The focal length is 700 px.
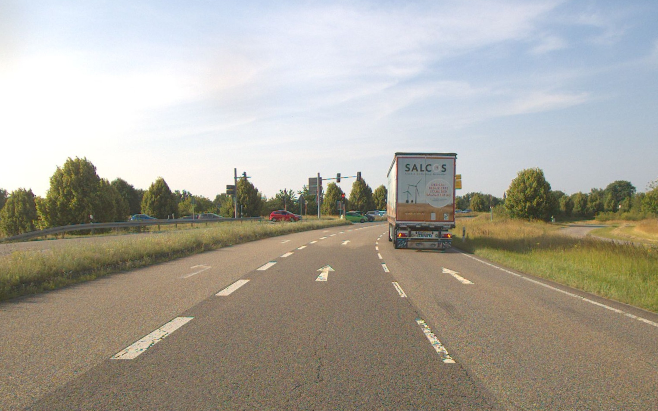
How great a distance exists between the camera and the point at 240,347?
809cm

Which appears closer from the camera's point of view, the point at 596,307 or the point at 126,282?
the point at 596,307

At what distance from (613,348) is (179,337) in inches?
208

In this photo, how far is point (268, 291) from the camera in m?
14.0

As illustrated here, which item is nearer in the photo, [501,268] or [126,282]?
[126,282]

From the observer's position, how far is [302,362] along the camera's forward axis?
7288mm

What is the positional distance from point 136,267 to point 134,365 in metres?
13.0

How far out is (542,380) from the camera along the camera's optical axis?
6.49 metres

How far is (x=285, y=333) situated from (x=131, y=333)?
2.00 metres

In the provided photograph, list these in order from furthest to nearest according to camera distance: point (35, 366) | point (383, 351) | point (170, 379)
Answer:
point (383, 351) > point (35, 366) > point (170, 379)

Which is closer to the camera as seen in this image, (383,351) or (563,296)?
(383,351)

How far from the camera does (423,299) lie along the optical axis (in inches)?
505

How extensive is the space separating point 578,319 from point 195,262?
1455 centimetres

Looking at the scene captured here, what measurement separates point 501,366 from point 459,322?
2.88 metres

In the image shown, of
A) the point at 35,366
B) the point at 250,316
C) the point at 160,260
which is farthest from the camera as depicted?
the point at 160,260

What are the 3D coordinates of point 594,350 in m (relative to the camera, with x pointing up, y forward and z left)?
(-1.61, 8.00, -3.09)

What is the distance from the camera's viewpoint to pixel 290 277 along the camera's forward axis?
1719 centimetres

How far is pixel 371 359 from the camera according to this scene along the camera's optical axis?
291 inches

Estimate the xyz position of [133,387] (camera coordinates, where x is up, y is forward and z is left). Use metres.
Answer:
(-1.55, 6.25, 1.74)

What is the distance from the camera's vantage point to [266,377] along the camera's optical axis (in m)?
6.60

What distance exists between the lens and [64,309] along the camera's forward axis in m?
11.3

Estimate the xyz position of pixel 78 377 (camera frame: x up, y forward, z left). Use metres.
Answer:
(-1.55, 6.64, 2.36)

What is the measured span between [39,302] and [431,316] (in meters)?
6.75
